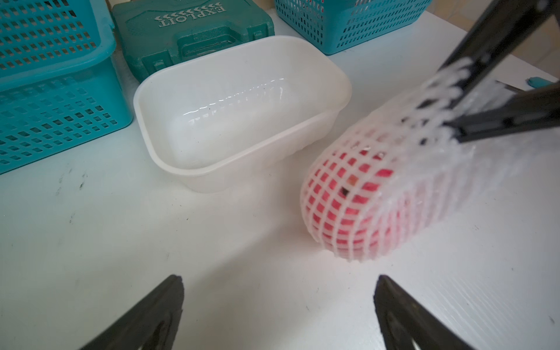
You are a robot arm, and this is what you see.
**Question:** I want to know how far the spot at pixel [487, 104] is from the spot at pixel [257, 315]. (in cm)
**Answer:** 21.1 centimeters

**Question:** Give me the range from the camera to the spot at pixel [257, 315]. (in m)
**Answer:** 0.180 meters

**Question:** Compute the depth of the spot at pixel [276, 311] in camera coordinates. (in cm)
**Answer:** 18.2 centimeters

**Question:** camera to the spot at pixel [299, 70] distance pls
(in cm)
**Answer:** 31.3 centimeters

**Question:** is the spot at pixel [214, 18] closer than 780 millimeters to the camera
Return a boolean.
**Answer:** True

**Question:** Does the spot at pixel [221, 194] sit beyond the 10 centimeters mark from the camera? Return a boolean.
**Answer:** True

